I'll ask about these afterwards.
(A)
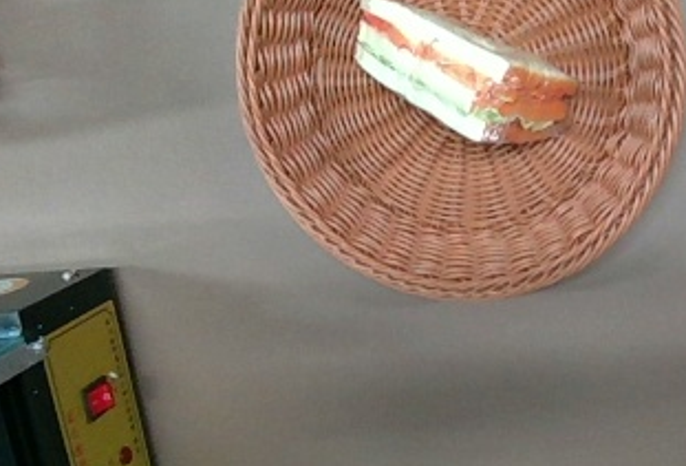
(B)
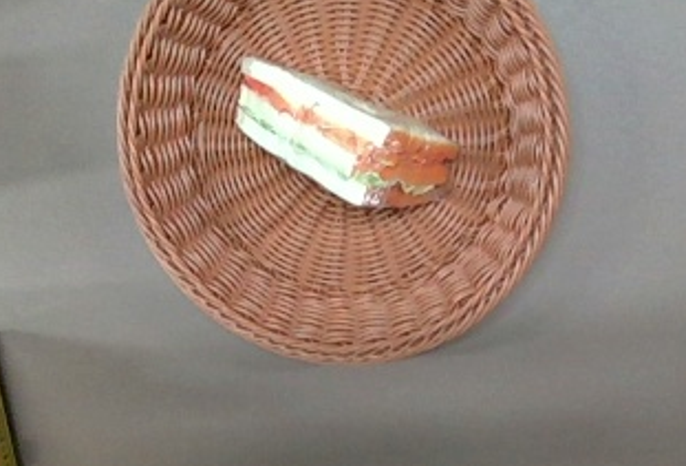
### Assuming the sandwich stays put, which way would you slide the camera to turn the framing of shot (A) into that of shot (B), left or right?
right

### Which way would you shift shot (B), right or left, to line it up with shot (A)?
right

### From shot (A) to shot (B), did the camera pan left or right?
right

